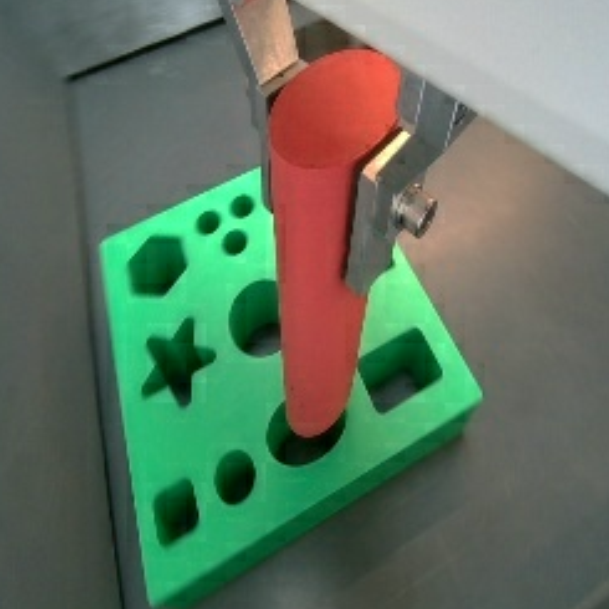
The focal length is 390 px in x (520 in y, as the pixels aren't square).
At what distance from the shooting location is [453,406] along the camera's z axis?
0.26 meters

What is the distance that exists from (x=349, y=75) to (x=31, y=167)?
0.42 metres

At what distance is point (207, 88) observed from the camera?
0.51 metres

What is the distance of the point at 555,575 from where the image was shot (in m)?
0.26

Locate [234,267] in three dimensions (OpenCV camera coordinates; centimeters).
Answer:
(-5.8, -2.3, 32.3)

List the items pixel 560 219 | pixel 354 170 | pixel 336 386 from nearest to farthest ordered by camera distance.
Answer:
pixel 354 170 < pixel 336 386 < pixel 560 219

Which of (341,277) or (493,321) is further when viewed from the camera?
(493,321)

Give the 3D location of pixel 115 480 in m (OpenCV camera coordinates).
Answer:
(-0.149, 0.105, 0.303)

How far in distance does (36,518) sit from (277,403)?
17.0 centimetres

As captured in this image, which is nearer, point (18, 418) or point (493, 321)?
point (18, 418)

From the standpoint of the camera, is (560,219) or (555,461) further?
(560,219)

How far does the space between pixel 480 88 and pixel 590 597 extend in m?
0.30

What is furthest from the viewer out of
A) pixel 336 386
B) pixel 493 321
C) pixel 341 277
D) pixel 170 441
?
pixel 493 321

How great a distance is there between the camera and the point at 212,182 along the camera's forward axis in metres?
0.44

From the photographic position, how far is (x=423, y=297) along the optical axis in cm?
30.0

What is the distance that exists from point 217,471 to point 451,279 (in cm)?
24.5

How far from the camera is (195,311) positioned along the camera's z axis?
1.007ft

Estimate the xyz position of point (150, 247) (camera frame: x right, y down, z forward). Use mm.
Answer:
(-138, -38, 346)

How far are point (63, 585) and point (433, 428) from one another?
0.25 metres

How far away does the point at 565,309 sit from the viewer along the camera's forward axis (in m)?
0.34

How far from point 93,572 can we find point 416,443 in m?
0.23

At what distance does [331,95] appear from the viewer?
0.419 feet

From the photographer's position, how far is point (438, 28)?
7.3cm
